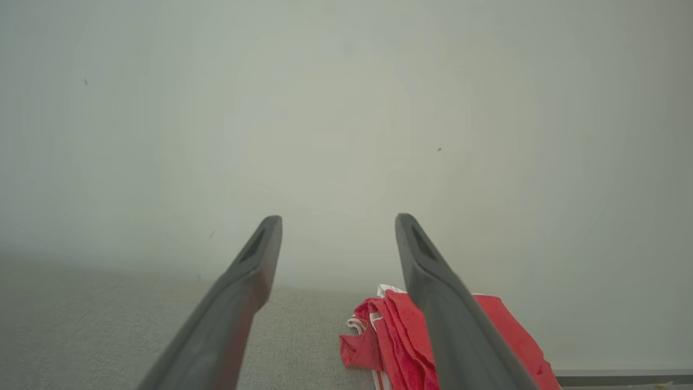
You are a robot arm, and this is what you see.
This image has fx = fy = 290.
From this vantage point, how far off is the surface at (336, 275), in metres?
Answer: 0.558 m.
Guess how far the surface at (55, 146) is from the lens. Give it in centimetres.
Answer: 47.0 cm.
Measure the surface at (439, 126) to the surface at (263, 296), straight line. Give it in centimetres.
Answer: 46.9 cm.
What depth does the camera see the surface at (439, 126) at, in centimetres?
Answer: 49.2 cm.
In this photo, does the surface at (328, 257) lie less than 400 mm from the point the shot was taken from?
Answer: No.
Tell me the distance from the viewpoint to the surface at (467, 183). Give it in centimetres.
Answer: 52.1 cm.
